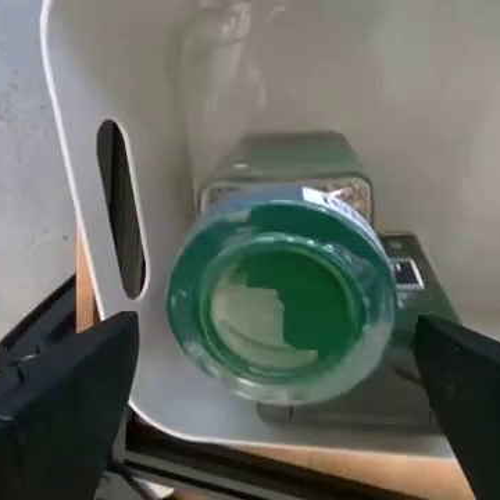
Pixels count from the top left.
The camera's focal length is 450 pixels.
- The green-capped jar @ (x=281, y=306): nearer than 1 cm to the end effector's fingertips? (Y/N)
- N
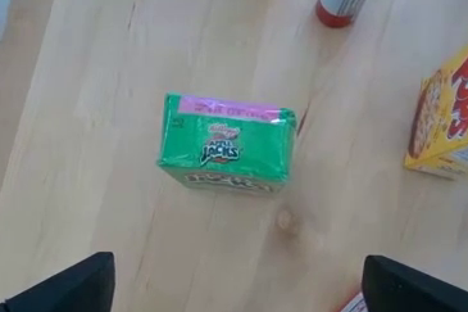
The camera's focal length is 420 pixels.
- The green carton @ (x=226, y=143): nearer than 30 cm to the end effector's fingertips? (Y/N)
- Y
